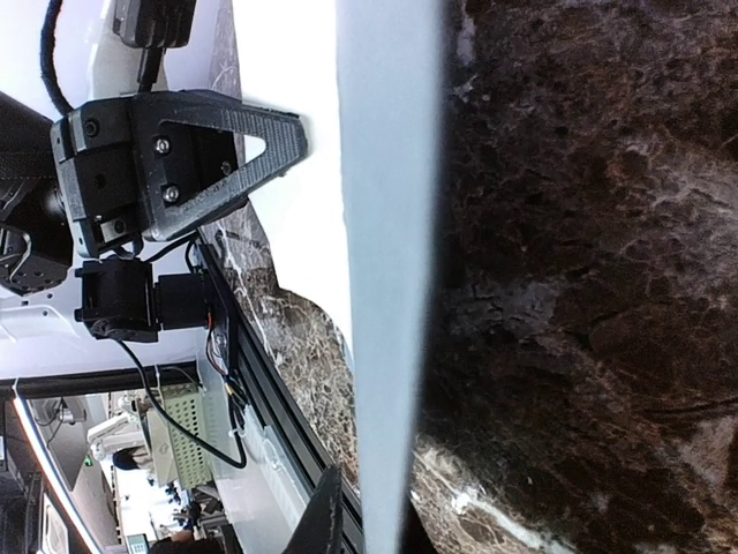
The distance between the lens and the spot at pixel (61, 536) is 283 centimeters.
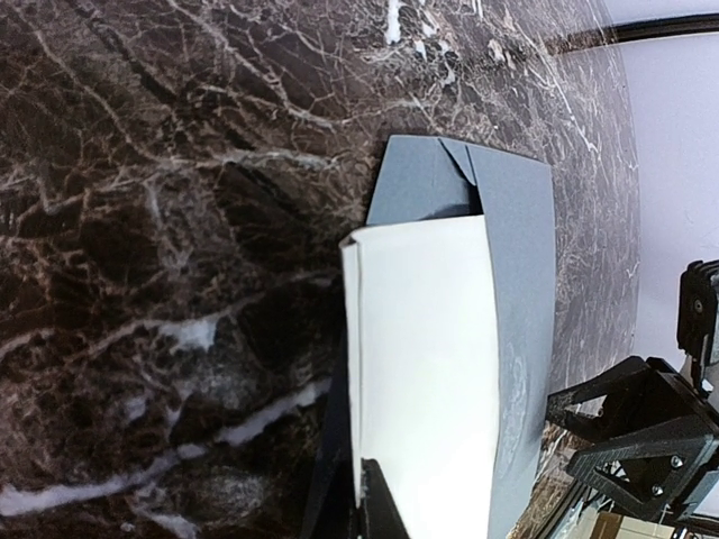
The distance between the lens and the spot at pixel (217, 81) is 7 centimeters.
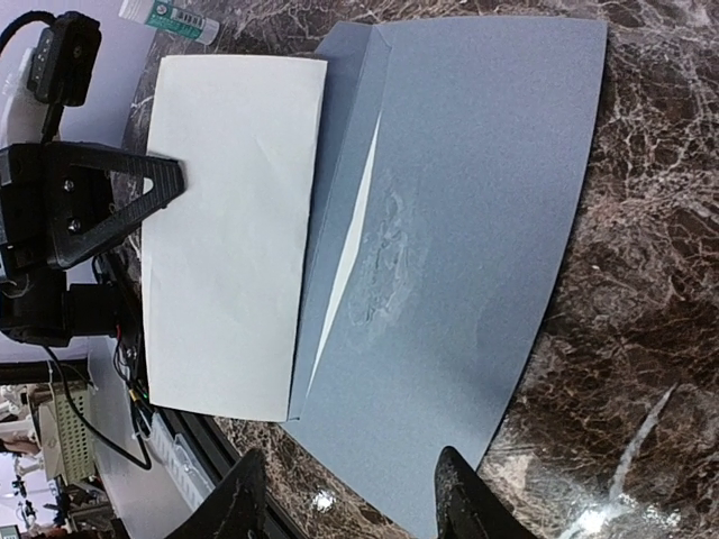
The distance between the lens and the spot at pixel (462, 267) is 13 centimeters.
